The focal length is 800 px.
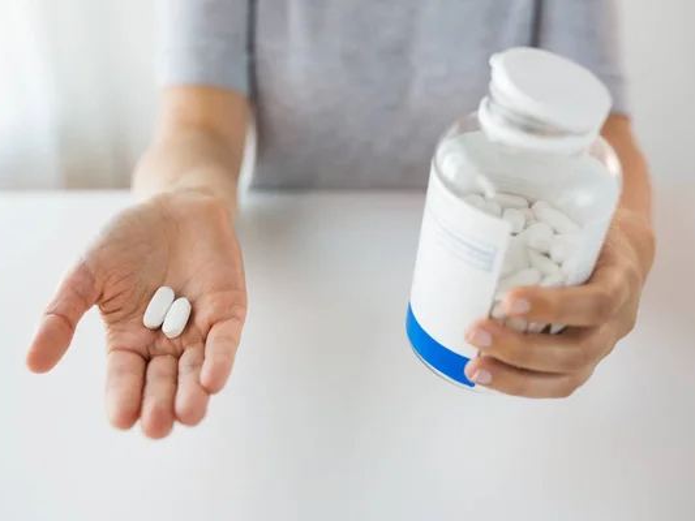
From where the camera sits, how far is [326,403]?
0.57 meters

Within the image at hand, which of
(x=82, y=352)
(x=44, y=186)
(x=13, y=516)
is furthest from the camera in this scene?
(x=44, y=186)

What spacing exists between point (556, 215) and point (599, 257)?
62 millimetres

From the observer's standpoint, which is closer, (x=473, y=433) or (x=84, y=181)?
(x=473, y=433)

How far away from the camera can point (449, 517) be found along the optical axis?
20.0 inches

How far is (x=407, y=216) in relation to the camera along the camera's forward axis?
0.74 meters

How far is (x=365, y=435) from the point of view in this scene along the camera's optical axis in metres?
0.55

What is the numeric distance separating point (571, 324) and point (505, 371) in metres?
0.05

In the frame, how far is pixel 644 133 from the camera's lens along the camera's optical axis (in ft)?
3.74

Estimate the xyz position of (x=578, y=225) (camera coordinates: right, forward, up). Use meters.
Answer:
(0.13, 0.44, 0.02)

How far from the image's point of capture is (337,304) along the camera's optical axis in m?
0.65

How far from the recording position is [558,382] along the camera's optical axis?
50cm

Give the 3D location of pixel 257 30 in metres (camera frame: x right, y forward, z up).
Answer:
(-0.09, 0.77, 0.22)

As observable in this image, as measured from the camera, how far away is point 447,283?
1.48 ft

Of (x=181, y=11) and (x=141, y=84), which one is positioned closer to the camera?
(x=181, y=11)

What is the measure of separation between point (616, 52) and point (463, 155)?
36 centimetres

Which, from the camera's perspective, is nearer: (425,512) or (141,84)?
(425,512)

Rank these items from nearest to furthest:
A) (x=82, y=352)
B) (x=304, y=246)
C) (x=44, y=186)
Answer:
1. (x=82, y=352)
2. (x=304, y=246)
3. (x=44, y=186)

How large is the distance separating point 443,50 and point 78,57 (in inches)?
19.0

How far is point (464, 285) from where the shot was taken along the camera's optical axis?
0.44 meters

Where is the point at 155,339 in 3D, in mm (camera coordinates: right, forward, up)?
(-123, 506, -50)

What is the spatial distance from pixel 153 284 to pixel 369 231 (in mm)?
241

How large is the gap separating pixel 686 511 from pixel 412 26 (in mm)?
483
